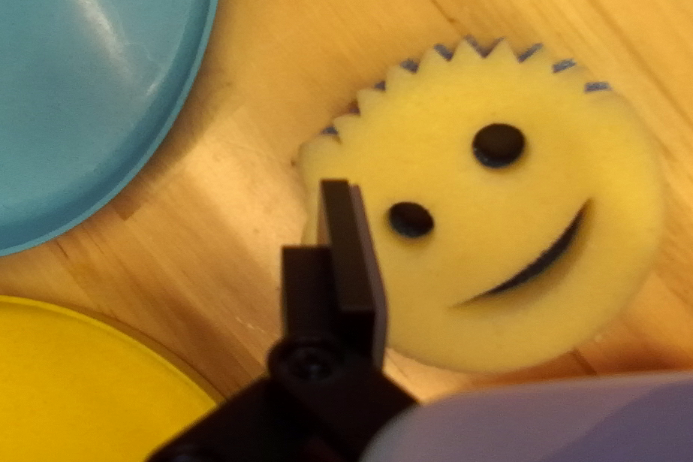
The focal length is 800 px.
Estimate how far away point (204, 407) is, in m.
0.320
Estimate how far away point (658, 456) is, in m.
0.071
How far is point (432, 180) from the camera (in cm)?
23.7
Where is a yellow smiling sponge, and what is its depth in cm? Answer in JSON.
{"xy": [494, 152], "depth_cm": 23.7}
